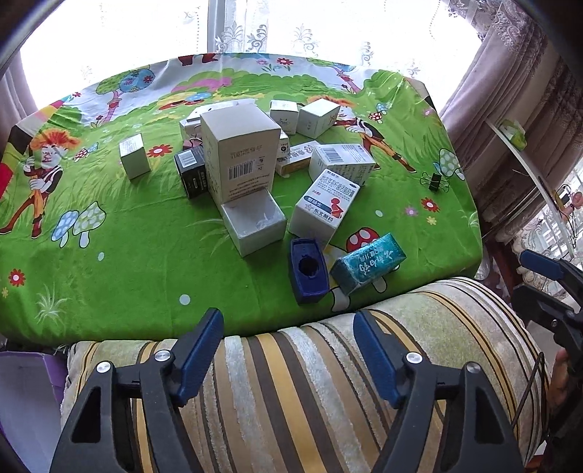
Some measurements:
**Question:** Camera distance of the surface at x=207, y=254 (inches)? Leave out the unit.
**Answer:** 7.8

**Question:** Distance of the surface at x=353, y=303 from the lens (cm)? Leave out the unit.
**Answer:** 19.8

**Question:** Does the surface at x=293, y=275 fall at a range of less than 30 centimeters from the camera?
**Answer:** yes

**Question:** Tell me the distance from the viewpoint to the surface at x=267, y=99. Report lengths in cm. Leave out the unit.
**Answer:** 36.7

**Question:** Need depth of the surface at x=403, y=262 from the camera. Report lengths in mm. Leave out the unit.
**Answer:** 222

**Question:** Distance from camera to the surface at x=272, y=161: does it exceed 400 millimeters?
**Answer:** no

